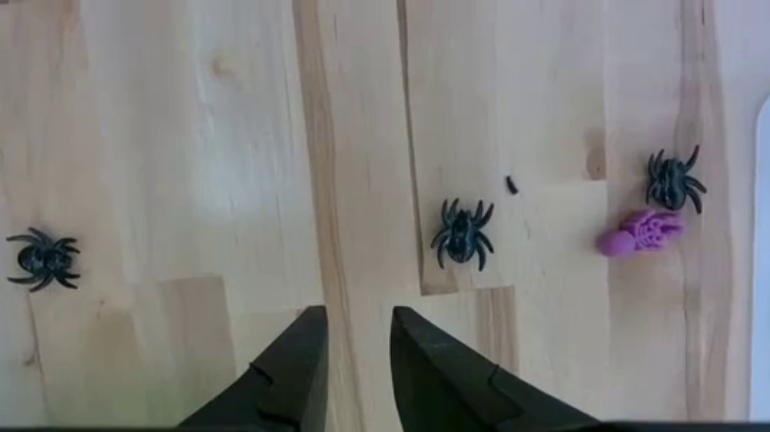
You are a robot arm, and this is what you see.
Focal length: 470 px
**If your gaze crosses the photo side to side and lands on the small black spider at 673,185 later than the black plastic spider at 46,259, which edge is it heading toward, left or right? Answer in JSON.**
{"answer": "right"}

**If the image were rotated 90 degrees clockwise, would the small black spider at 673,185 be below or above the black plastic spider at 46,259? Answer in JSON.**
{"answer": "below"}

